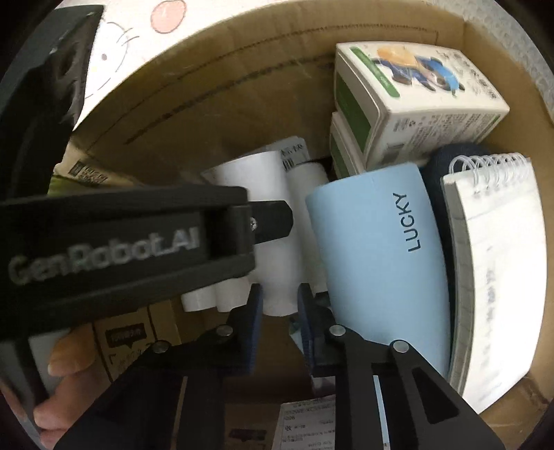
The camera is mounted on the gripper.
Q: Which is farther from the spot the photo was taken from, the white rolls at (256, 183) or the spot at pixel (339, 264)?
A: white rolls at (256, 183)
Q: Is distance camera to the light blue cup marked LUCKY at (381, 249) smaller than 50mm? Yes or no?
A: No
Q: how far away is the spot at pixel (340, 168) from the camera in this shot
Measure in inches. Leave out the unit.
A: 5.3
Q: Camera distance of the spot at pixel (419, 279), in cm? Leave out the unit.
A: 7.7
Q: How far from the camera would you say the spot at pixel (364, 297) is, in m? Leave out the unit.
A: 0.084
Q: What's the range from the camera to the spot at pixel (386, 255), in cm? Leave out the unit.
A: 8.2
